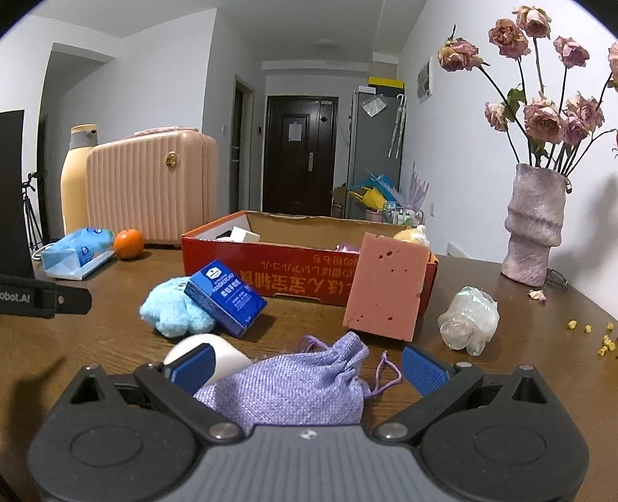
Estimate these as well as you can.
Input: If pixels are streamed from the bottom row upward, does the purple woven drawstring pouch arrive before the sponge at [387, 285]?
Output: yes
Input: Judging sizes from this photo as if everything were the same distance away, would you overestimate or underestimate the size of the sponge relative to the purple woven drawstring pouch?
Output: underestimate
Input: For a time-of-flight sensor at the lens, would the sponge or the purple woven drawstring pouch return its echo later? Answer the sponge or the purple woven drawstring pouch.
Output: the sponge
